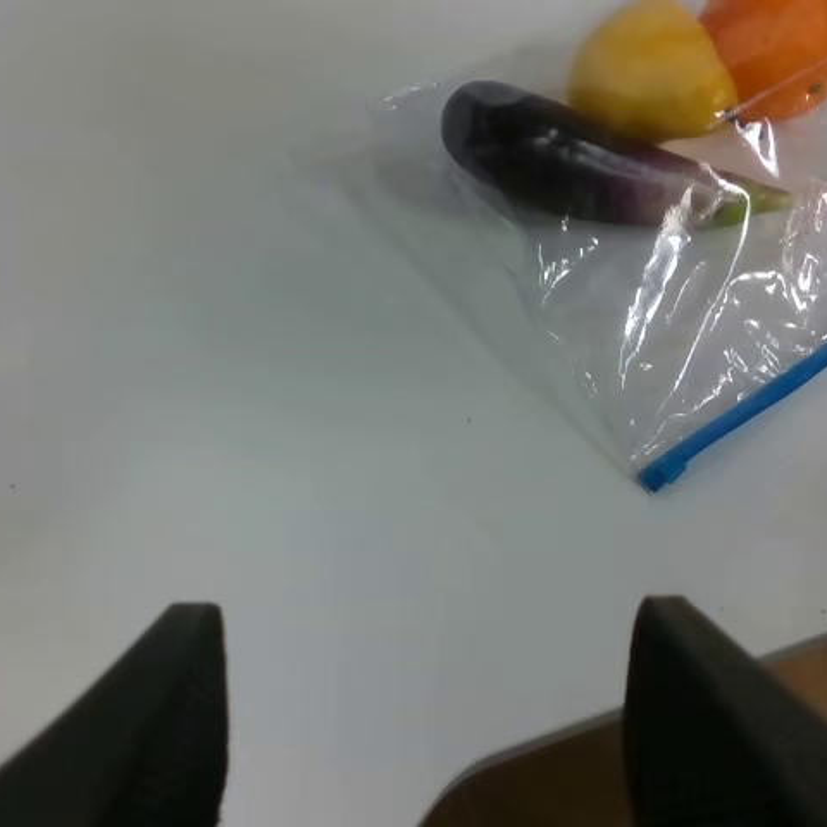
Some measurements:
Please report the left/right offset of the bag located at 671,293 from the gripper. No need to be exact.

right: 13 cm

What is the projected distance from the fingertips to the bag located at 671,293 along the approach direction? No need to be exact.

approximately 38 cm

